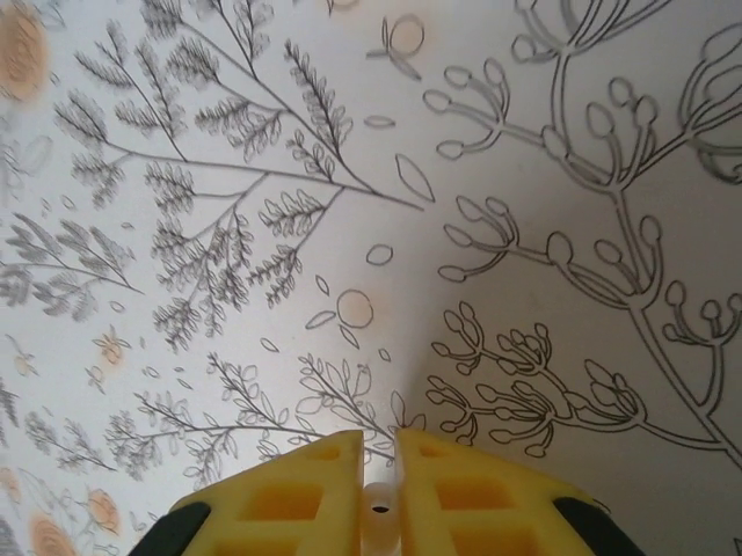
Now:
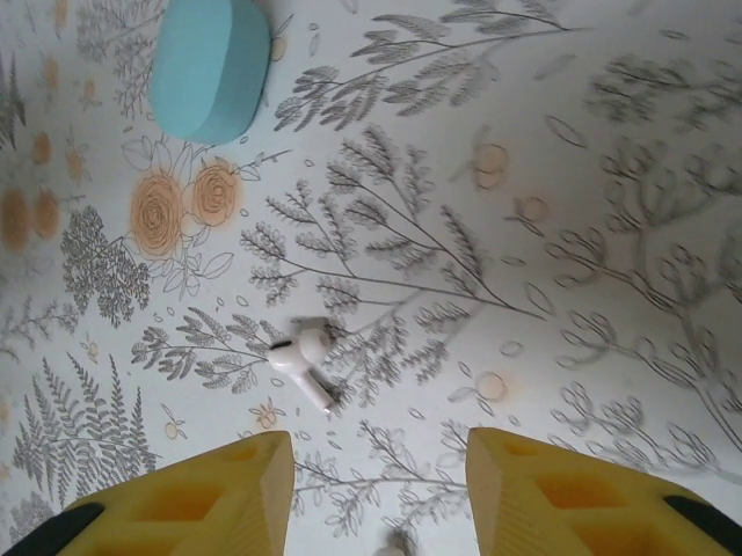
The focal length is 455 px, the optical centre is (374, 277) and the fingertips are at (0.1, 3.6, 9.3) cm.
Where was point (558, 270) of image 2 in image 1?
[440, 132]
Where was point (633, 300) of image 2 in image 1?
[546, 174]
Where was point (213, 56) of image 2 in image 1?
out of view
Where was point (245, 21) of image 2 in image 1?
out of view
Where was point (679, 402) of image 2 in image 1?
[603, 329]
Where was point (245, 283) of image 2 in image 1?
[67, 177]
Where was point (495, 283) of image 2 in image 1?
[357, 158]
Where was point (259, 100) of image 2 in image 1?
out of view
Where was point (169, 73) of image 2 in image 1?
out of view
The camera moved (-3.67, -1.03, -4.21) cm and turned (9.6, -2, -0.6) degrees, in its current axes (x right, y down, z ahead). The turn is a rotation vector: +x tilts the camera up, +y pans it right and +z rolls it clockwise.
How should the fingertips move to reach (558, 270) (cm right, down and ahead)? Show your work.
In image 1: (440, 132)
Lens distortion: small
Without the rotation = (440, 132) rotated by (-9.6, 2, 0.6) degrees = (455, 213)
Shift in x = 455 - 558 = -103 px
Pixels from centre = 455 - 374 = 81 px
Depth = (focal length × move right - pixels from centre × move ahead) / shift = (455 × (-3.67) - 81 × (-4.21)) / (-103) = (-1669.85 - (-341.01)) / (-103) = -1328.84 / (-103) = 12.9 cm
Right of the camera = (x - centre x) × depth / focal length = (558 - 374) × 12.9 / 455 = 5.2 cm
Down from the camera = (y - centre y) × depth / focal length = (270 - 277) × 12.9 / 455 = -0.2 cm
From the fingertips = (right, down, depth) - fingertips = (5.2, -0.2, 12.9) - (0.1, 3.6, 9.3) = (5.1, -3.8, 3.6) cm
Between the fingers? no
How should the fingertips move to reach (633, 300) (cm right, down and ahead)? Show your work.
In image 1: (546, 174)
Lens distortion: small
Without the rotation = (546, 174) rotated by (-9.6, 2, 0.6) degrees = (561, 253)
Shift in x = 561 - 633 = -72 px
Pixels from centre = 561 - 374 = 187 px
Depth = (focal length × move right - pixels from centre × move ahead) / shift = (455 × (-3.67) - 187 × (-4.21)) / (-72) = (-1669.85 - (-787.27)) / (-72) = -882.58 / (-72) = 12.3 cm
Right of the camera = (x - centre x) × depth / focal length = (633 - 374) × 12.3 / 455 = 7.0 cm
Down from the camera = (y - centre y) × depth / focal length = (300 - 277) × 12.3 / 455 = 0.6 cm
From the fingertips = (right, down, depth) - fingertips = (7.0, 0.6, 12.3) - (0.1, 3.6, 9.3) = (6.9, -3.0, 3.0) cm
Between the fingers? no
